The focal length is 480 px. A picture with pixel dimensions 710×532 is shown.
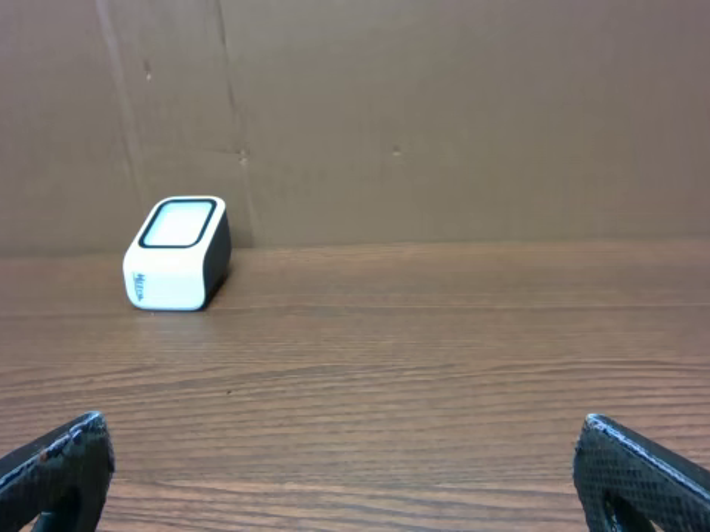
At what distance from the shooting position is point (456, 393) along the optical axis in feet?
1.224

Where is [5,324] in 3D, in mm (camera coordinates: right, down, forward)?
(-375, 63, 500)

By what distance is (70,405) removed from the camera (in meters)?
0.379

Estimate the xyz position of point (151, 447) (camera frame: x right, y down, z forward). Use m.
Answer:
(-0.145, 0.129, 0.336)

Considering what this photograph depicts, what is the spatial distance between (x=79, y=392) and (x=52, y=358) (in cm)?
7.2

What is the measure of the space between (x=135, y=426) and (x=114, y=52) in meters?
0.446

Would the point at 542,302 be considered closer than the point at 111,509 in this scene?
No

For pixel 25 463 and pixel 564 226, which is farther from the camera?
pixel 564 226

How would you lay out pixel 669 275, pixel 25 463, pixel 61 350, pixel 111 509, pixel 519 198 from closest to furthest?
pixel 25 463 → pixel 111 509 → pixel 61 350 → pixel 669 275 → pixel 519 198

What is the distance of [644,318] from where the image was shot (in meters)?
0.451

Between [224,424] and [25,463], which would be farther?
[224,424]

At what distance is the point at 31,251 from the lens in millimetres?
679

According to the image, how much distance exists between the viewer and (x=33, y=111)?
0.595 meters

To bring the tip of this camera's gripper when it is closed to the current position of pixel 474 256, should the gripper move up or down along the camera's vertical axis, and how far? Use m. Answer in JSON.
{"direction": "up", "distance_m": 0.046}

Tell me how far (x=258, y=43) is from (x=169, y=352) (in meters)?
0.361

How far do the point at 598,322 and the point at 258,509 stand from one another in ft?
1.114

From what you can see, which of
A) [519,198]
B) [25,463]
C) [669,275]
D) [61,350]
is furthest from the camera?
[519,198]

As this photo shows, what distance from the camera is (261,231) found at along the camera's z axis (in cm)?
64.6

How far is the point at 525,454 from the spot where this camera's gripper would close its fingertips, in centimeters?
26.6

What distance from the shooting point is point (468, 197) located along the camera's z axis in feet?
2.006

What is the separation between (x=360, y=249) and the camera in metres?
0.626

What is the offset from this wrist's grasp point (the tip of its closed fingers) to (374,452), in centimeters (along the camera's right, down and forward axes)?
(1.6, 9.2, 22.9)

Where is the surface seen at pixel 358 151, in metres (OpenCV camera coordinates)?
(0.004, -0.142, 0.595)

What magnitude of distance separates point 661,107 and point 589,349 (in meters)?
0.328

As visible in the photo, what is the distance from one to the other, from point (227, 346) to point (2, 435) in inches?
7.15

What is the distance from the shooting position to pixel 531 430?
33.6 cm

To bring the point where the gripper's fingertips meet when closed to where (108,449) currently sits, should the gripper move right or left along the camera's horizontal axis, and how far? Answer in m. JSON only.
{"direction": "left", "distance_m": 0.046}
